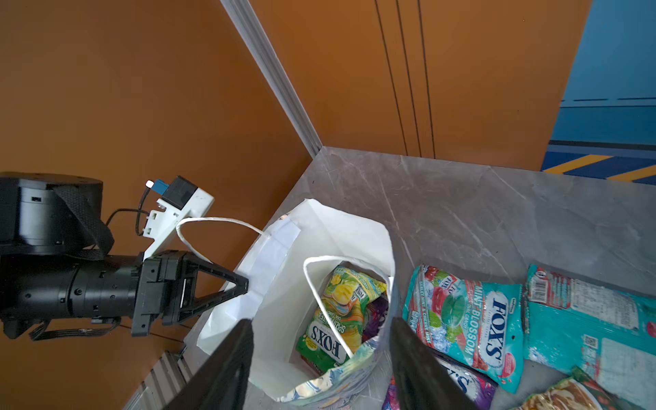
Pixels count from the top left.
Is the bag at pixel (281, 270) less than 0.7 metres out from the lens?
yes
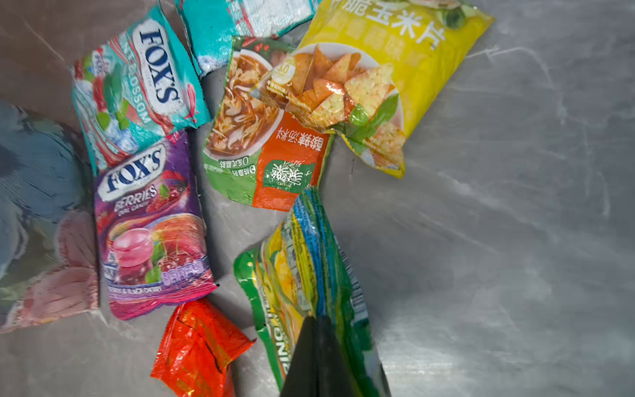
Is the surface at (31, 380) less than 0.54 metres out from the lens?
yes
